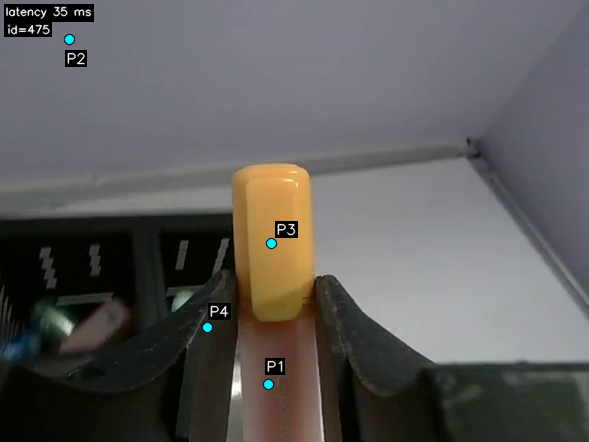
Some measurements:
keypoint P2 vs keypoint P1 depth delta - 9 in
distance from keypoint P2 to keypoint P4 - 14 in
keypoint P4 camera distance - 4 in
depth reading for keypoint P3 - 5 in
